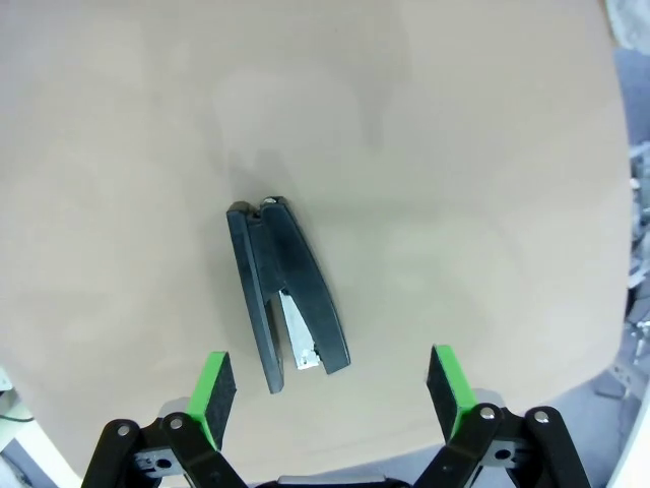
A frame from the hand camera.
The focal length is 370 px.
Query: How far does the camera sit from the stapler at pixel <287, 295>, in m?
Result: Its depth is about 0.212 metres.
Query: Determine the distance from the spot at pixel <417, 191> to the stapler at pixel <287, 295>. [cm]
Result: Just about 10.0 centimetres.
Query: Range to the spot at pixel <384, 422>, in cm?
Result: It's about 27.2 centimetres away.
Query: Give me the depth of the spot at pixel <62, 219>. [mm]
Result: 208 millimetres from the camera.
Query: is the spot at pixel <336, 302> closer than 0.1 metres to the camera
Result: no
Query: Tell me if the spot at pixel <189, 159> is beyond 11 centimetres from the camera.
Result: yes
